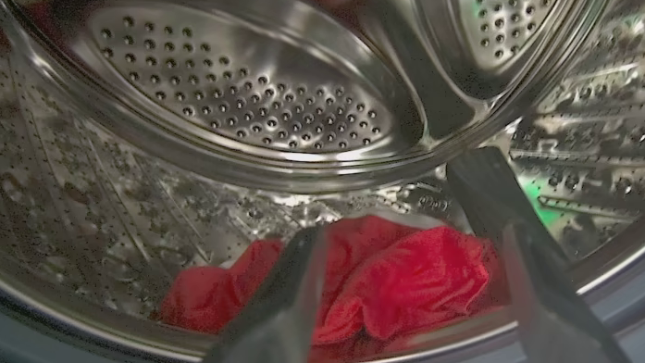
In the actual world, the spot at pixel (162,350) is how far from the spot at pixel (638,342)? Answer: 208 millimeters
What's the depth to the spot at pixel (638,342)? Answer: 189 millimeters
Give me the depth of the spot at pixel (628,299). Answer: 205 millimeters
The spot at pixel (162,350) or the spot at pixel (599,269), farther from camera? Answer: the spot at pixel (599,269)
Looking at this photo, what's the depth of the spot at pixel (631,282)? Answer: 208 millimeters
